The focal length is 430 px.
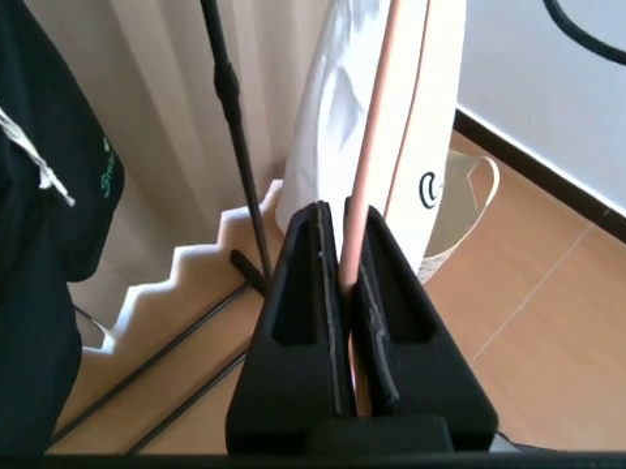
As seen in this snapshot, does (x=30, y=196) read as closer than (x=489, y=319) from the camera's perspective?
Yes

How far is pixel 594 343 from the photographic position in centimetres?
119.7

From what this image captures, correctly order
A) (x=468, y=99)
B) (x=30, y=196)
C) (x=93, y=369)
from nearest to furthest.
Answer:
(x=30, y=196) → (x=93, y=369) → (x=468, y=99)

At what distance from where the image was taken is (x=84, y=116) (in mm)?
595

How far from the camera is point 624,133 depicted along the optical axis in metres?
1.175

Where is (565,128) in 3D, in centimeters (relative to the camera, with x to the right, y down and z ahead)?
(76.7, -32.4, 130.3)

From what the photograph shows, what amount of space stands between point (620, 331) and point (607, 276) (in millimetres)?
173

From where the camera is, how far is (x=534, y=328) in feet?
4.026

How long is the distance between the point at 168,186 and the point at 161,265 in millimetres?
309

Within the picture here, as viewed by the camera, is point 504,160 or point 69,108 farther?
point 504,160

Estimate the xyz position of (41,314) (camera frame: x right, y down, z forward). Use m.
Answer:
(-0.327, 0.096, 0.496)

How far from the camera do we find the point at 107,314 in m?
1.140

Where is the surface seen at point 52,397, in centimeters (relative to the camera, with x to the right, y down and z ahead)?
(-33.1, 20.8, 52.4)

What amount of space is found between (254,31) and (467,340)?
38.35 inches

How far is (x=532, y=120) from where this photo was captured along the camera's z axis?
137.7 cm

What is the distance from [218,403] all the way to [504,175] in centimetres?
121.1

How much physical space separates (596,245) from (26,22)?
1537mm

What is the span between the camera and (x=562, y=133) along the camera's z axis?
1322mm

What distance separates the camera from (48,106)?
0.502 meters

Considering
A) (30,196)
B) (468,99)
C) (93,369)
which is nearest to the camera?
(30,196)

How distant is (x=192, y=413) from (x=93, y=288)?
1.357 ft

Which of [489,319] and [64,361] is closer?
[64,361]

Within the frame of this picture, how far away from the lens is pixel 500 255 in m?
1.355
